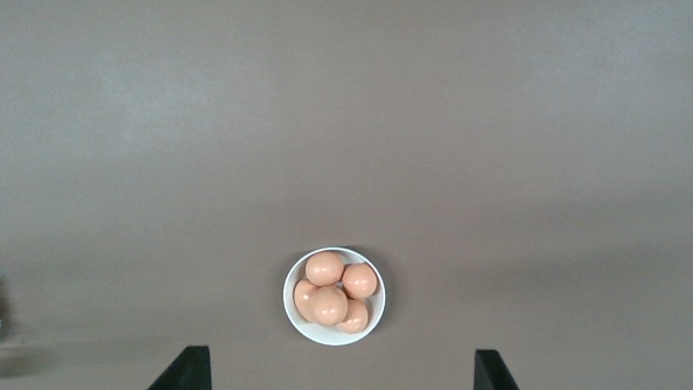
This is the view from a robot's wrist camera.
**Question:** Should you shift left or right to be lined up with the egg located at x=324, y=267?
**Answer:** My answer: left.

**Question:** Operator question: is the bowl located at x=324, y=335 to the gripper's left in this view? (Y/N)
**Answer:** Y

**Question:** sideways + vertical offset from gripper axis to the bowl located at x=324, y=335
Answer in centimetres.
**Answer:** The gripper should go 4.7 cm to the left and 15.1 cm down.

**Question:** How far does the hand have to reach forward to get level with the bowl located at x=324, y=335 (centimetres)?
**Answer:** About 35.8 cm along the axis.

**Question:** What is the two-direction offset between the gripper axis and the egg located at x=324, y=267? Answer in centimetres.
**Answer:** The alignment correction needed for the egg located at x=324, y=267 in the end effector's frame is 4.4 cm to the left and 6.4 cm down.

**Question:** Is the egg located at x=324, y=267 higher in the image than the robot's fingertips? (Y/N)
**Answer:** Y.

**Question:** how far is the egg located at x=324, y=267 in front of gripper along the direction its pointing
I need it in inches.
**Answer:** It's 13.5 in.

